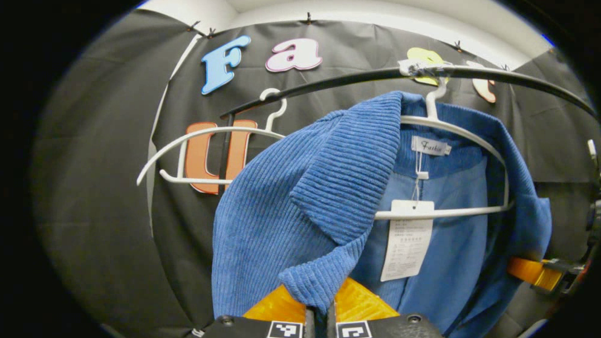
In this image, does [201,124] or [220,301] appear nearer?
[220,301]

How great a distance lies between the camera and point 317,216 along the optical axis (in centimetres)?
10.7

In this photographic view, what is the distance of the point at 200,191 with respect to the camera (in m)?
0.63

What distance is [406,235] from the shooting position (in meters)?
0.13

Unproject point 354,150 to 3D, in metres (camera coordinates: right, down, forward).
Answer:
(0.031, -0.013, 0.111)

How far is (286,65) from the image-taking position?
2.056 ft

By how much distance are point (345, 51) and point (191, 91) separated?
0.65 m

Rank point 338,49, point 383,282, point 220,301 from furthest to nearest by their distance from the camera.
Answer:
1. point 338,49
2. point 383,282
3. point 220,301

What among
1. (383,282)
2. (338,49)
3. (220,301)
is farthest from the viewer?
(338,49)

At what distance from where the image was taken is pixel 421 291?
0.431 feet

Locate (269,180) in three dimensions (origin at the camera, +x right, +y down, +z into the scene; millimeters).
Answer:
(-20, 8, 128)

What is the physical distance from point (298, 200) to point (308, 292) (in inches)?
2.40

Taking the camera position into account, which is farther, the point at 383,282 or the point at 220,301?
the point at 383,282

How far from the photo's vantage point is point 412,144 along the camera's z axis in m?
0.14

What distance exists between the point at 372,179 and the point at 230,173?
1.896 ft

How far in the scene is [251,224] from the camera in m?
0.13

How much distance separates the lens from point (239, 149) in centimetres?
62.0

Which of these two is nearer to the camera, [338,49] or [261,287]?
[261,287]

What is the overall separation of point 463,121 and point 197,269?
0.95 meters

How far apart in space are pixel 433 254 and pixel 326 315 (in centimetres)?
14.3

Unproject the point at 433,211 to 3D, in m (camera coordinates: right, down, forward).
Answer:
(0.113, 0.040, 0.133)

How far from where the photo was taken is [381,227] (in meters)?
0.14

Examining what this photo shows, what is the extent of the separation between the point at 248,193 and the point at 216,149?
585 mm
